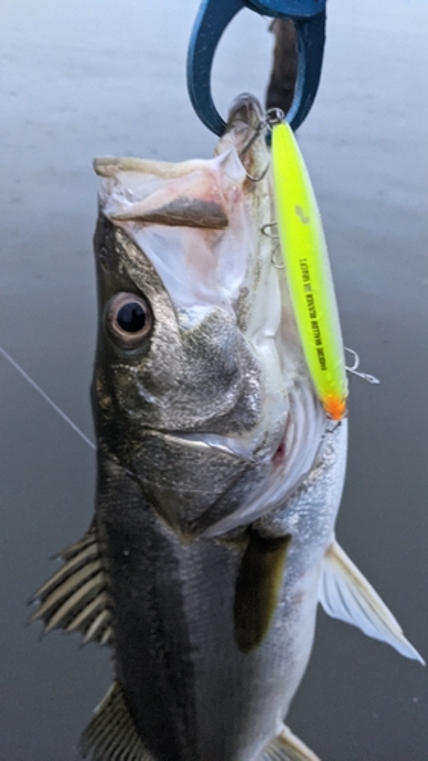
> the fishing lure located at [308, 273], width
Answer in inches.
0.6 in
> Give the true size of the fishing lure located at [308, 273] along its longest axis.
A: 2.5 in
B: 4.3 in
B
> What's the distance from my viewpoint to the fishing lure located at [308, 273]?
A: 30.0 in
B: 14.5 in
B
